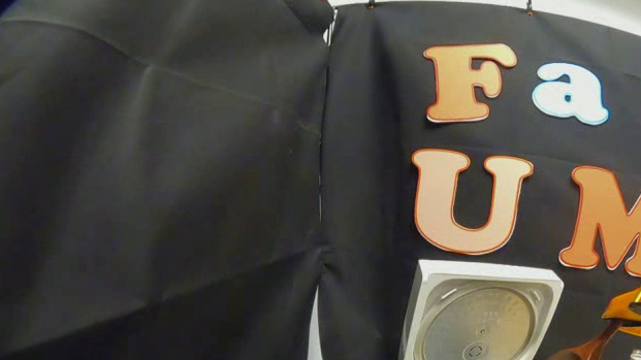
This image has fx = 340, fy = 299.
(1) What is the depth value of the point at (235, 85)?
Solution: Maybe 0.650 meters.
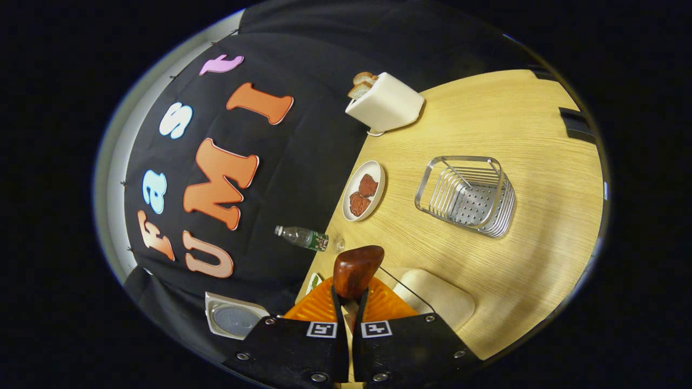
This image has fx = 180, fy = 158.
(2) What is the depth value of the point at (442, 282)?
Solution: Maybe 0.201 meters.
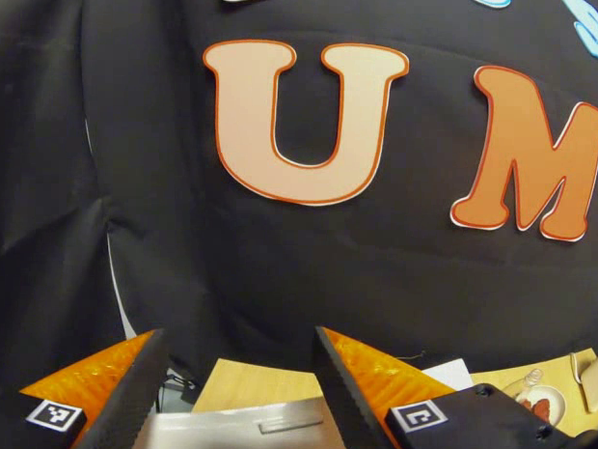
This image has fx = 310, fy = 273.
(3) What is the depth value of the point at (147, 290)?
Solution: Maybe 0.704 meters.
